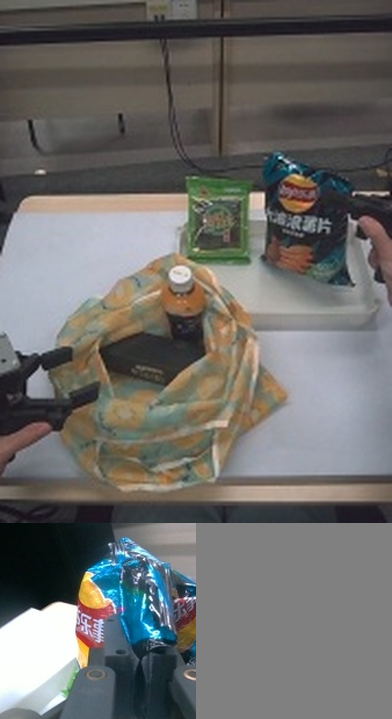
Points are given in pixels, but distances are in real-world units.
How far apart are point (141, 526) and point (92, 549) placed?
1.267 ft

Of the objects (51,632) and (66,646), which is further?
(51,632)

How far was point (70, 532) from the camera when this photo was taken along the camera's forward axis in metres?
1.487

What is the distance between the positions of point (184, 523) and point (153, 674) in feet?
4.883

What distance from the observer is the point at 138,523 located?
1581 mm

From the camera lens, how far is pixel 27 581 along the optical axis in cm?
158.6

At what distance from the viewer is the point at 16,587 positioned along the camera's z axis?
154.1cm

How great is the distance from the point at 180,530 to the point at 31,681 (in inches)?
52.05

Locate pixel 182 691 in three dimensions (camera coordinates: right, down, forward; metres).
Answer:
(0.022, 0.018, 0.063)

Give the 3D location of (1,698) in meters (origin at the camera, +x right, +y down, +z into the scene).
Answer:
(-0.148, 0.119, 0.393)

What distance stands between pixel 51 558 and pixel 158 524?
71.2 cm

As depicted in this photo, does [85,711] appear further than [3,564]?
No

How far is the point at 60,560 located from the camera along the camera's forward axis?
64.74 inches

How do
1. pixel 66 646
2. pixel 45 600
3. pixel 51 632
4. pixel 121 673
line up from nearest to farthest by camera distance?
pixel 121 673, pixel 66 646, pixel 51 632, pixel 45 600

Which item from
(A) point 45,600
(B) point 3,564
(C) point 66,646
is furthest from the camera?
(A) point 45,600

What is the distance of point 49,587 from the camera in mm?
1700

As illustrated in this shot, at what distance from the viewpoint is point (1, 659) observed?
0.496m

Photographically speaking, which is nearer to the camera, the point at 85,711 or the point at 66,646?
the point at 85,711

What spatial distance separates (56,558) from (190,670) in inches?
66.07

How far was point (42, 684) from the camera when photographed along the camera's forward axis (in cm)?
34.2

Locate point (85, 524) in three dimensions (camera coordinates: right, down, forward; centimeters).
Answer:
(-6.8, -52.5, 136.9)

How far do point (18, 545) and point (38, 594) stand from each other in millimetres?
323

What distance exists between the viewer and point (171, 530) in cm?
145.9
